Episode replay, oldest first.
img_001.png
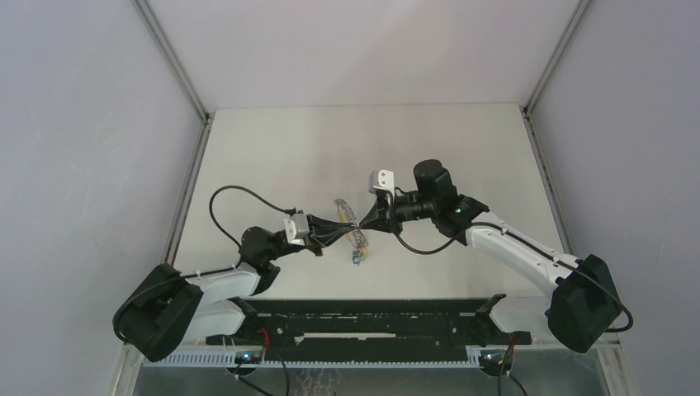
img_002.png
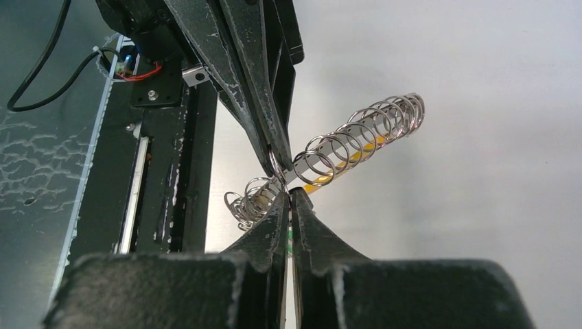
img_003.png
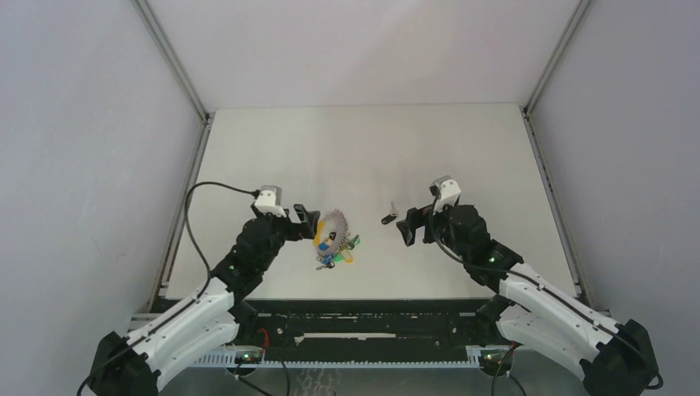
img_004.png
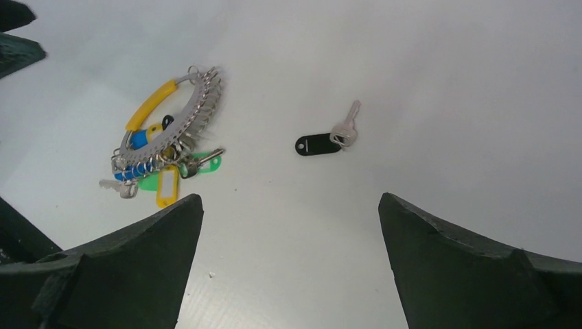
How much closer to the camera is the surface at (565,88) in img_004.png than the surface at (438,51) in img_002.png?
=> 6.0 inches
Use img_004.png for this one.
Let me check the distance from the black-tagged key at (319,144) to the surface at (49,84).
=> approx. 15.3 inches
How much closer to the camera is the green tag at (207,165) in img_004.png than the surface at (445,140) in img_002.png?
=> 2.0 inches
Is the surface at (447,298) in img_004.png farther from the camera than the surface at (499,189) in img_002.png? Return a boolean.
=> false
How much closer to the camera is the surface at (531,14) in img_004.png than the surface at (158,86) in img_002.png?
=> 4.8 inches
